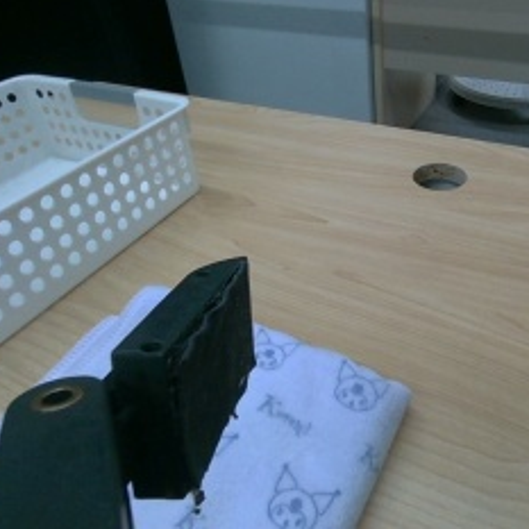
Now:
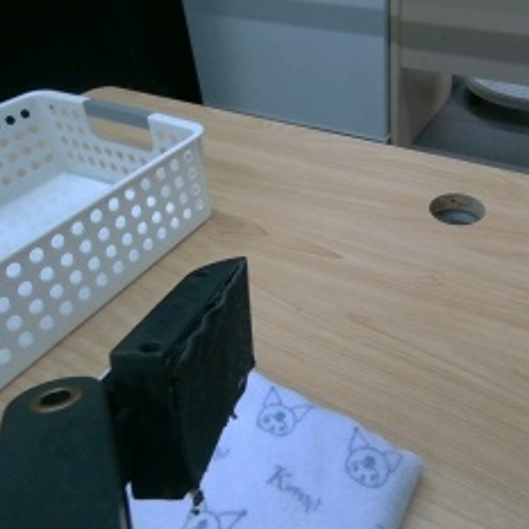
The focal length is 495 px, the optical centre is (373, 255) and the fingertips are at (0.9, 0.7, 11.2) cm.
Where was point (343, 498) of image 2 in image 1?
[332, 422]
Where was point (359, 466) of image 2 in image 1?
[348, 393]
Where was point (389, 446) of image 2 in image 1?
[377, 375]
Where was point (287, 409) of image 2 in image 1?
[276, 347]
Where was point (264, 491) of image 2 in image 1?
[255, 417]
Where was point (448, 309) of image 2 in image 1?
[432, 263]
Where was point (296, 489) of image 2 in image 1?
[286, 415]
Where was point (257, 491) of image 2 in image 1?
[248, 417]
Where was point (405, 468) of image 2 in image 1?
[393, 395]
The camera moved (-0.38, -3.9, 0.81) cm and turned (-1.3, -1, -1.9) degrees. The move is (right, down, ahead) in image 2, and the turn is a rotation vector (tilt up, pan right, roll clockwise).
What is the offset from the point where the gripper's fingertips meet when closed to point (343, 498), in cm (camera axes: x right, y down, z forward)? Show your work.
Same point in image 1: (332, 422)
Lens distortion: small
With the camera's turn undone = (332, 422) rotated by (1.3, 1, 1.9) degrees = (336, 408)
Shift in y = 408 - 498 = -90 px
Pixels from centre = 408 - 255 = 153 px
Depth = (focal length * move down - pixels from centre * move ahead) / shift = (495 * (-3.9) - 153 * 0.81) / (-90) = (-1930.5 - 123.93) / (-90) = -2054.43 / (-90) = 22.8 cm
Right of the camera = (x - centre x) * depth / focal length = (343 - 373) * 22.8 / 495 = -1.4 cm
Down from the camera = (y - centre y) * depth / focal length = (498 - 255) * 22.8 / 495 = 11.2 cm
Offset = (right, down, depth) - fingertips = (-1.4, 11.2, 22.8) - (0.9, 0.7, 11.2) = (-2.3, 10.5, 11.6) cm
Between the fingers? no
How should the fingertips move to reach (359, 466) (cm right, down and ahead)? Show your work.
Same point in image 1: (348, 393)
Lens distortion: small
With the camera's turn undone = (348, 393) rotated by (1.3, 1, 1.9) degrees = (352, 380)
Shift in y = 380 - 466 = -86 px
Pixels from centre = 380 - 255 = 125 px
Depth = (focal length * move down - pixels from centre * move ahead) / shift = (495 * (-3.9) - 125 * 0.81) / (-86) = (-1930.5 - 101.25) / (-86) = -2031.75 / (-86) = 23.6 cm
Right of the camera = (x - centre x) * depth / focal length = (359 - 373) * 23.6 / 495 = -0.7 cm
Down from the camera = (y - centre y) * depth / focal length = (466 - 255) * 23.6 / 495 = 10.1 cm
Offset = (right, down, depth) - fingertips = (-0.7, 10.1, 23.6) - (0.9, 0.7, 11.2) = (-1.6, 9.4, 12.4) cm
Between the fingers? no
